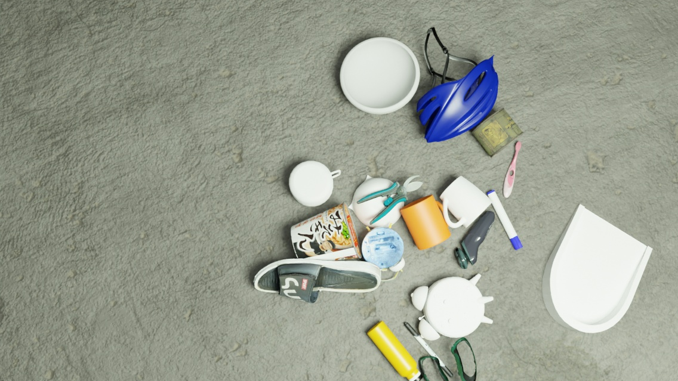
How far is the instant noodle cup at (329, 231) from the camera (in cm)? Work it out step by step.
Edge pixels: (290, 232), (355, 232)
True span: about 13.7 cm
Span in pixels = 355 - 290 = 65 px
Focal length: about 550 px
Distance from the camera = focal length * true span / span in pixels = 550 * 13.7 / 65 = 115.9 cm
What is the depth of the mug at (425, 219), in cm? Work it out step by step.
Edge pixels: (416, 199), (437, 244)
True span: about 10.8 cm
Span in pixels = sqrt((437 - 416)^2 + (244 - 199)^2) = 50 px
Distance from the camera = focal length * true span / span in pixels = 550 * 10.8 / 50 = 118.8 cm
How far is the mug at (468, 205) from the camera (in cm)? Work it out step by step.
Edge pixels: (448, 226), (484, 192)
True span: about 10.6 cm
Span in pixels = sqrt((484 - 448)^2 + (226 - 192)^2) = 50 px
Distance from the camera = focal length * true span / span in pixels = 550 * 10.6 / 50 = 116.6 cm
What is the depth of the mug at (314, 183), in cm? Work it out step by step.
Edge pixels: (289, 175), (332, 192)
True span: about 10.0 cm
Span in pixels = sqrt((332 - 289)^2 + (192 - 175)^2) = 46 px
Distance from the camera = focal length * true span / span in pixels = 550 * 10.0 / 46 = 119.6 cm
